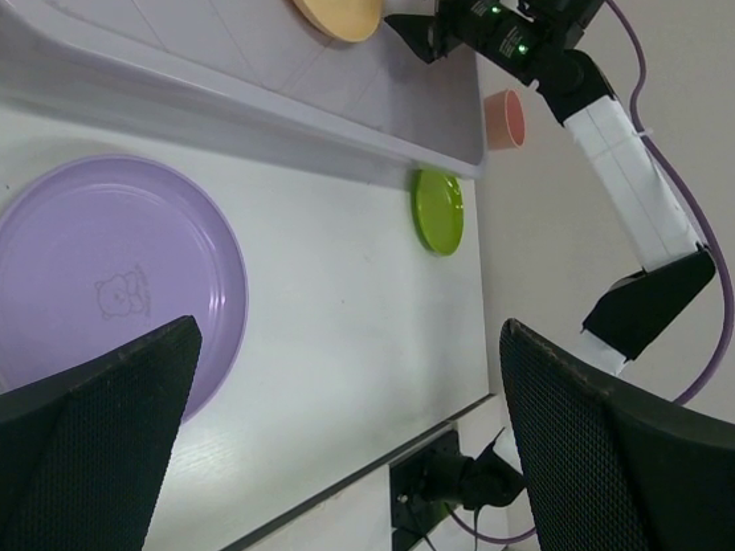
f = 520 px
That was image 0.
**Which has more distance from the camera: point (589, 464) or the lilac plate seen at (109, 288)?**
lilac plate seen at (109, 288)

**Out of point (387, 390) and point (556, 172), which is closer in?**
point (387, 390)

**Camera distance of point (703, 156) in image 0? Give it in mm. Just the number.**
775

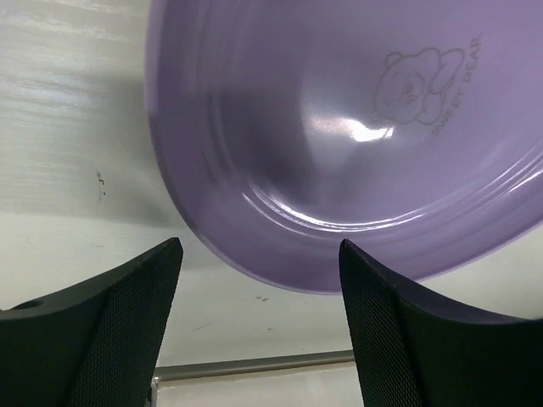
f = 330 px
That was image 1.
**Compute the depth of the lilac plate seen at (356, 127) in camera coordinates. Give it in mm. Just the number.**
137

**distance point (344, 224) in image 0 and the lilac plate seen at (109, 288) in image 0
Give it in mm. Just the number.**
295

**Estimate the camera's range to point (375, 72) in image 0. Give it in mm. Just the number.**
674

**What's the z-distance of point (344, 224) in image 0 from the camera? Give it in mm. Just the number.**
606

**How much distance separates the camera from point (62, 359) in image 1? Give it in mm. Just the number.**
67

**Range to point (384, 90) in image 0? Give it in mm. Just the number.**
691

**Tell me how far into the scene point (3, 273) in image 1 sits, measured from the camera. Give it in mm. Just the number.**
152

